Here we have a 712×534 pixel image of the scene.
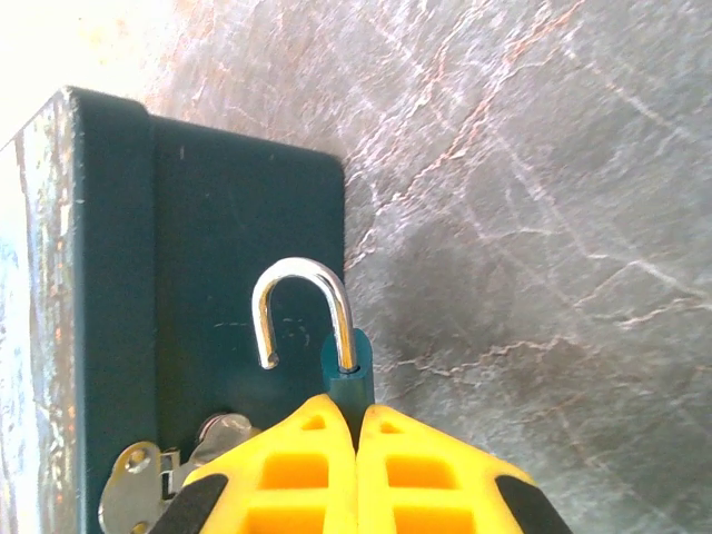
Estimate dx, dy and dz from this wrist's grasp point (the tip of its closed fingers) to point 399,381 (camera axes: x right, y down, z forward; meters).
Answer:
(0.011, -0.002, 0.030)

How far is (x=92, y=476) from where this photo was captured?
85mm

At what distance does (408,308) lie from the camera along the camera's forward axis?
4.77 inches

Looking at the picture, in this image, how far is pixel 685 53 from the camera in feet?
0.254

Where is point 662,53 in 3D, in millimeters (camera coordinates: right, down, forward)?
(56, -39, 80)

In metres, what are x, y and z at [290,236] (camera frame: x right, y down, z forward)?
(-0.020, -0.008, 0.123)

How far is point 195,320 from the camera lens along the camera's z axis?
0.103m

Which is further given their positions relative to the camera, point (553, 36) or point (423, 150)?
point (423, 150)

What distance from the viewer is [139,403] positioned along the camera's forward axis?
92 mm

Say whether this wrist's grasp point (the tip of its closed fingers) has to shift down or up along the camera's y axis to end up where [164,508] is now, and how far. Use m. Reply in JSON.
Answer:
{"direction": "down", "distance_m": 0.019}

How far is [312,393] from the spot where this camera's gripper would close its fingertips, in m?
0.038

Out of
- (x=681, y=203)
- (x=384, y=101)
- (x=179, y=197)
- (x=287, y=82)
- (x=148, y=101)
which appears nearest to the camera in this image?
(x=681, y=203)

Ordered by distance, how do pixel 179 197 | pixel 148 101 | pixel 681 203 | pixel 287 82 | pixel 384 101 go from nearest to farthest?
pixel 681 203, pixel 179 197, pixel 384 101, pixel 287 82, pixel 148 101

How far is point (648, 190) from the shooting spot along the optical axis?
3.21 inches

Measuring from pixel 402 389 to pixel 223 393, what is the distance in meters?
0.049

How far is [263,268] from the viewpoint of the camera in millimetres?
117

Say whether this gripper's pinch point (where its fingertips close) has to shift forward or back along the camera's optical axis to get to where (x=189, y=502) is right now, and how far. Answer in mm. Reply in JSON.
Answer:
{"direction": "back", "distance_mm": 36}

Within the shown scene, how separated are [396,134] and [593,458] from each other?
92mm

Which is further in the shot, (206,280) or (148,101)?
(148,101)

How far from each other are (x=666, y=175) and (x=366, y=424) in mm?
72

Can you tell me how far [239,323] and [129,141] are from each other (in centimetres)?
4.9

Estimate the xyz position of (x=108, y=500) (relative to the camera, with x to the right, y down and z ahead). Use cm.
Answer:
(-5.0, 4.7, 8.6)

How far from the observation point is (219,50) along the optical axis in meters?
0.192

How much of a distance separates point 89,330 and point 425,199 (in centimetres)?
8.4

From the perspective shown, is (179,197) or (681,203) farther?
(179,197)

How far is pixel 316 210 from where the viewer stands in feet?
0.427

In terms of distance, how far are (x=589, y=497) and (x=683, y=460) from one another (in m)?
0.020
